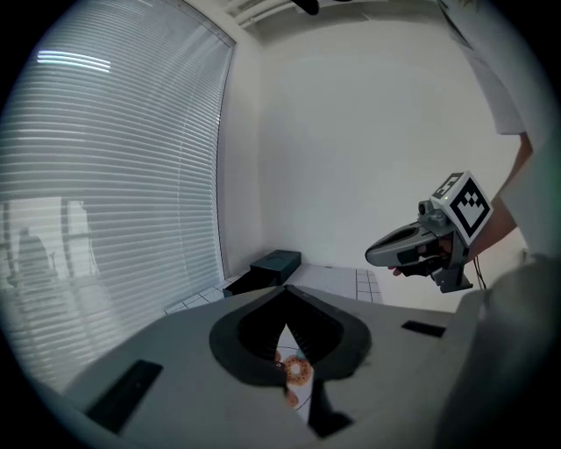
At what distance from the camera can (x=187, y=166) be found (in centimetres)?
42.0

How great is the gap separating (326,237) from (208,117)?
79.7 cm

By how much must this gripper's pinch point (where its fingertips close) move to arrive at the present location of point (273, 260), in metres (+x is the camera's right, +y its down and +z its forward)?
(-0.041, 0.117, 0.486)

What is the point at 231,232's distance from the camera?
0.590 meters

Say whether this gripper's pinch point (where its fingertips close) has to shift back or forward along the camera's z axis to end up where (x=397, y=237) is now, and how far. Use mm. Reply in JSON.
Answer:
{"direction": "forward", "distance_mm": 77}

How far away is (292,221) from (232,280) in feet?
1.340

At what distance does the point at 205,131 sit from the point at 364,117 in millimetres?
754

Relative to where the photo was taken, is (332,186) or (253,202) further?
(253,202)

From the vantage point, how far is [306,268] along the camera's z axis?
0.624 meters

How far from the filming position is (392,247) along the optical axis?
14.2cm

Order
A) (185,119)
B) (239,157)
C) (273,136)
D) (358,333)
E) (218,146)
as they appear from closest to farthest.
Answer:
(358,333) → (185,119) → (218,146) → (239,157) → (273,136)

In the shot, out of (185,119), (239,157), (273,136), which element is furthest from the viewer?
(273,136)

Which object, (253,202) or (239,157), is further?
(253,202)

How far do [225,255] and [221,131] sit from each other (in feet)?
1.893

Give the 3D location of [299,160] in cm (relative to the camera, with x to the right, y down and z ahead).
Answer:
(9.5, -32.6, 64.9)

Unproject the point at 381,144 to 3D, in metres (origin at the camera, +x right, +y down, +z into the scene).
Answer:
(0.468, -0.368, 0.473)

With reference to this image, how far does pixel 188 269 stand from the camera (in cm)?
42.5

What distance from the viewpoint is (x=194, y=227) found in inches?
18.03

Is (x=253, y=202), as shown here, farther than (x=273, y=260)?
Yes

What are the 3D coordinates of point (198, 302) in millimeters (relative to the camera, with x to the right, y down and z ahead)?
(-280, 268, 366)

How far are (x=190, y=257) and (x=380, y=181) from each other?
2.800ft

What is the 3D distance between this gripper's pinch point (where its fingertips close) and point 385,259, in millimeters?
137

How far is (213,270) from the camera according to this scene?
1.716 feet

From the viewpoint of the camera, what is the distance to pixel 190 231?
1.458 feet

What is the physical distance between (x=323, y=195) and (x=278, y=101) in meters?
0.682

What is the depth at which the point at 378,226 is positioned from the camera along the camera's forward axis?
0.518m

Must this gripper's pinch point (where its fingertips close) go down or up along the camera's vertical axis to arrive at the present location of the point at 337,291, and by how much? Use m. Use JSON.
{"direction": "down", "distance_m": 0.189}
